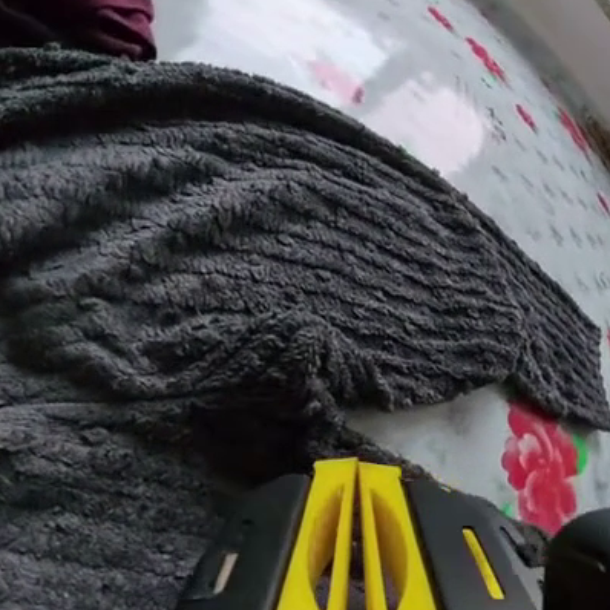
Q: If I'm looking through this camera, how far away is the point at (347, 124)?
A: It's 0.502 m away.
Q: So how far away from us is the point at (127, 224) in this picture?
A: 0.320 m from the camera.
Q: What is the distance between the point at (127, 224) and the point at (69, 543), measured point to point?
A: Best guess: 0.221 m.
Q: Depth of the point at (88, 505) from the viewer?
A: Approximately 0.230 m.
Q: Give the depth of the point at (466, 419) relative to the camera.
A: Estimated at 0.458 m.
Q: how far is the point at (88, 505) from the point at (318, 356) in real life
A: It comes to 0.170 m.
